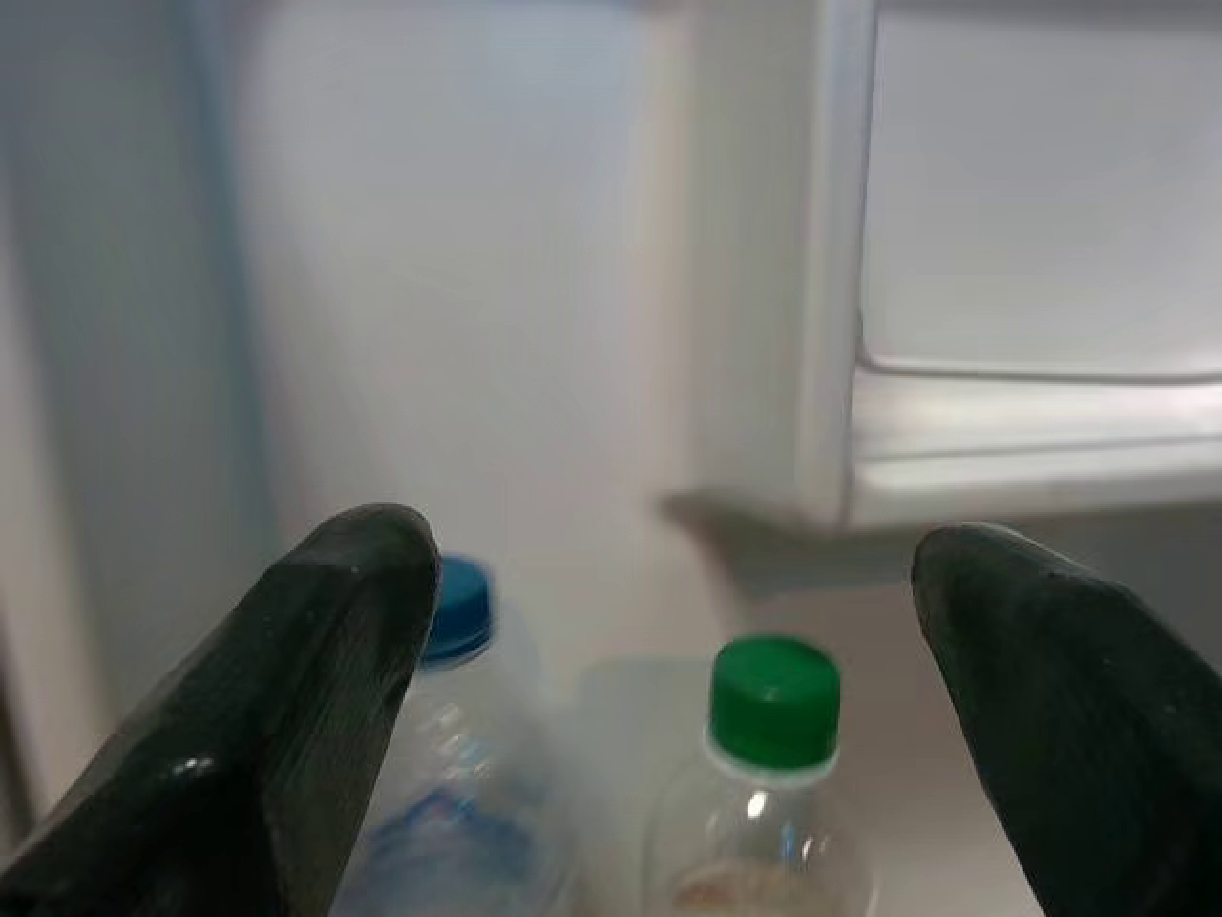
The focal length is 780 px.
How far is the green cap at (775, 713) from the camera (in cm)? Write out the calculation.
True span ≈ 3.0 cm
Edges: (775, 637), (775, 768)
Span in pixels = 768 − 637 = 131 px
Distance = focal length × true span / span in pixels = 780 × 3.0 / 131 = 17.9 cm
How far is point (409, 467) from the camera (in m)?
0.194
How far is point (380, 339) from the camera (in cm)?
18.5
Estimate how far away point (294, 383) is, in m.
0.184
